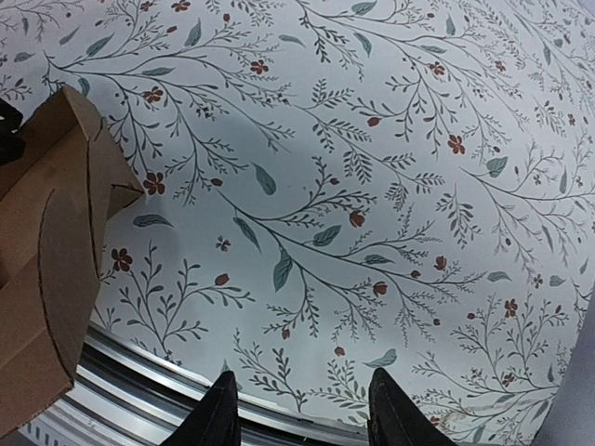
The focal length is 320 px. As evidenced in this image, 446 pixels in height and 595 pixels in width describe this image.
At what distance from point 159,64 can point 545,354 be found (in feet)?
1.552

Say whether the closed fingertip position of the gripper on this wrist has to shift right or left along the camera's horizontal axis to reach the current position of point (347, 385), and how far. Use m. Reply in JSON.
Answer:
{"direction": "right", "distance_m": 0.037}

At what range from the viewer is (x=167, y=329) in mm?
213

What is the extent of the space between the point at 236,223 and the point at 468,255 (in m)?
0.193

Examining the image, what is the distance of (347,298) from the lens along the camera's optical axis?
0.755 ft

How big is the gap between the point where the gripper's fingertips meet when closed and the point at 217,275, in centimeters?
14.1

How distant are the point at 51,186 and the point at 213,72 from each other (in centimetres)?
16.5

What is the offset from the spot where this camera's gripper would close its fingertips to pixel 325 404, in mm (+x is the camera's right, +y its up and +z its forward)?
(20, -93, 129)

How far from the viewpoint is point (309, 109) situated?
0.236 meters

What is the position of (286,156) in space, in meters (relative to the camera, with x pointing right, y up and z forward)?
(-0.009, 0.048, 0.232)

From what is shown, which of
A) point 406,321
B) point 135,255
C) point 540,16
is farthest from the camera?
point 540,16

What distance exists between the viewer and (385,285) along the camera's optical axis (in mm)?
234

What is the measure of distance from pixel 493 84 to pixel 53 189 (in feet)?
1.376

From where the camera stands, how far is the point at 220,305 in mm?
219

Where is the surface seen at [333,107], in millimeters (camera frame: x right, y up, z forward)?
(27, 90, 239)

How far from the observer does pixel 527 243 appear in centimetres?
25.4

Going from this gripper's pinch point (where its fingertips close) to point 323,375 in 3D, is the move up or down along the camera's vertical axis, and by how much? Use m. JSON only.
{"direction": "down", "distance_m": 0.066}

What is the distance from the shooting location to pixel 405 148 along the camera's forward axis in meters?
0.244

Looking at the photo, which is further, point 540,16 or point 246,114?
point 540,16

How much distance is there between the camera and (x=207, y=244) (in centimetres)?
22.1

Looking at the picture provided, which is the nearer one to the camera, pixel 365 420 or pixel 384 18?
pixel 365 420

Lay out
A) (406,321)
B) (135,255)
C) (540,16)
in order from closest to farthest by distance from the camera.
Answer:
(135,255) < (406,321) < (540,16)

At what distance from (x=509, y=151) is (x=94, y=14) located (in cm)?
42.9

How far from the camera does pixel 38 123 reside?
6.79 inches

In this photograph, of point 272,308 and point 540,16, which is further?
point 540,16

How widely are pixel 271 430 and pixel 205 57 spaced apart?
30.8cm

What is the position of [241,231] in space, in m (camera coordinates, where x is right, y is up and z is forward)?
(-0.041, -0.008, 0.224)
